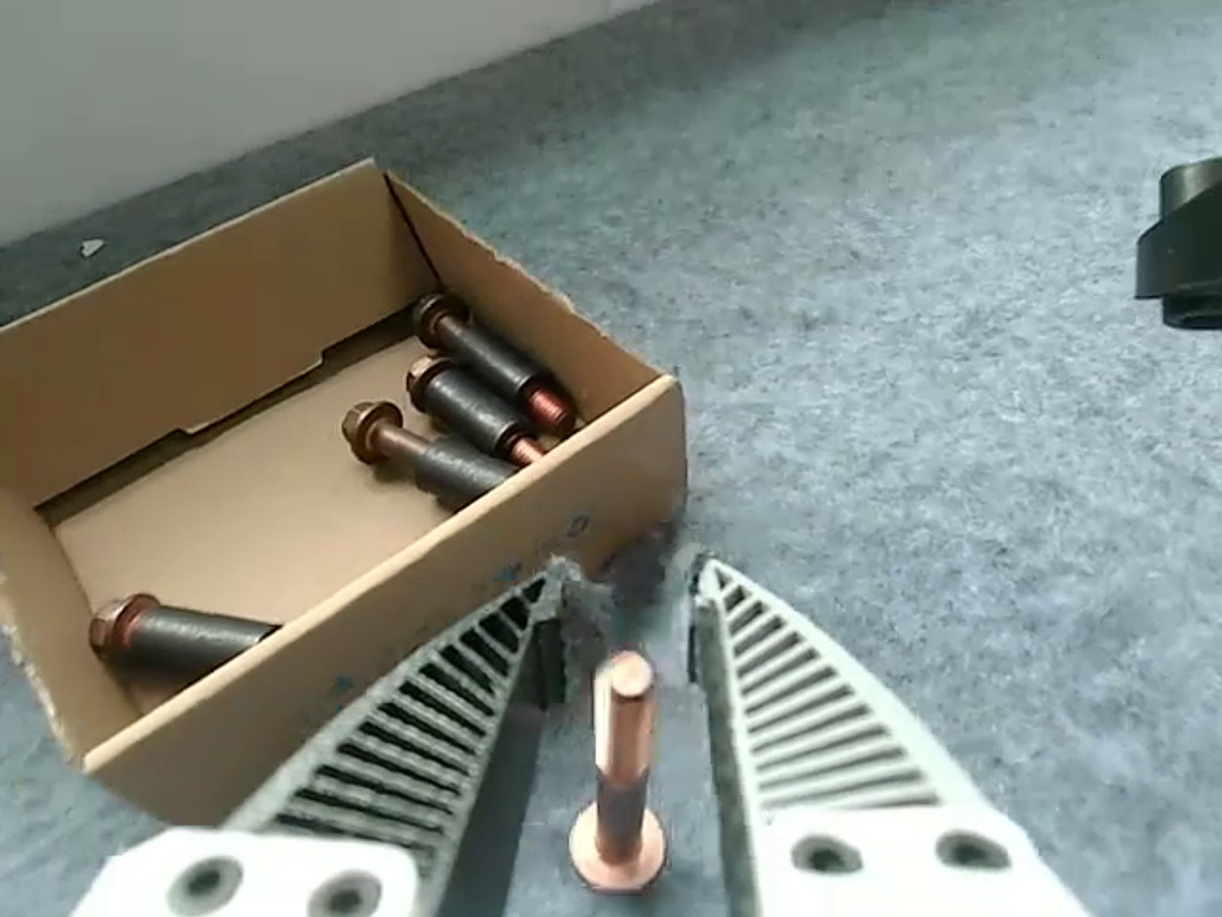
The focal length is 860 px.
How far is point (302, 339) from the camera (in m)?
0.29
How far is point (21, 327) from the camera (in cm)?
24.5
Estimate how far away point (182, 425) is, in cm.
27.5
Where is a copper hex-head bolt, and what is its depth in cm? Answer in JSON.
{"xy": [617, 841], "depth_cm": 17.1}
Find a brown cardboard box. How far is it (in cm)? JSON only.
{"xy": [180, 467], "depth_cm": 27.3}
